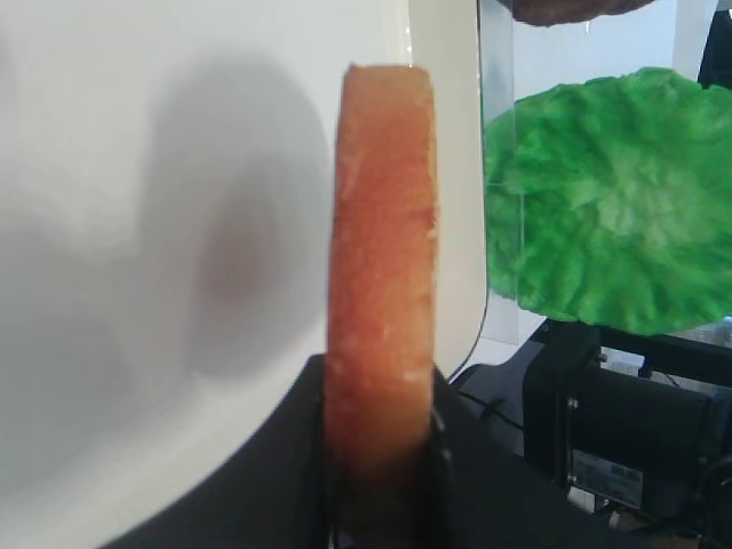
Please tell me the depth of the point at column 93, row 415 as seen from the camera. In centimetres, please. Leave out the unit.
13.7
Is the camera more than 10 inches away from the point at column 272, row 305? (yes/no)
No
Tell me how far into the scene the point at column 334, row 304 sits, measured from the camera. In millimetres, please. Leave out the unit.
80
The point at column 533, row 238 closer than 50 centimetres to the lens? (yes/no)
Yes
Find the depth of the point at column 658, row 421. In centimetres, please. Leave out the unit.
38.6
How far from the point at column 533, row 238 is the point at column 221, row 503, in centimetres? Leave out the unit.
22.8
